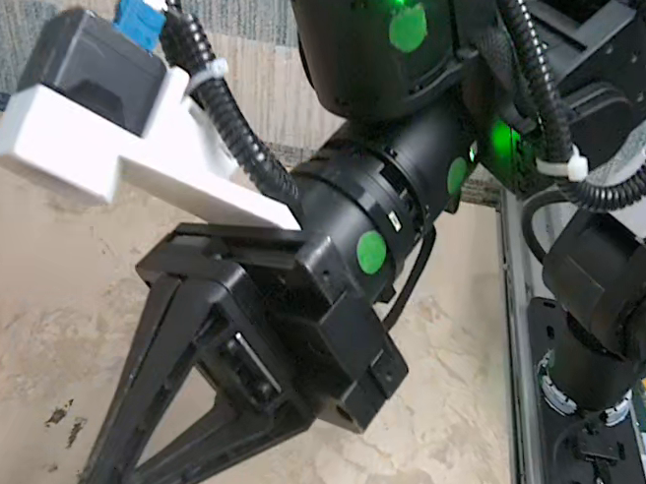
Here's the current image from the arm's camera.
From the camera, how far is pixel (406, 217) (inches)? 10.2 inches.
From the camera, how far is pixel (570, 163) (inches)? 10.3 inches.
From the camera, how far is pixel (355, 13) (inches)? 9.0 inches.
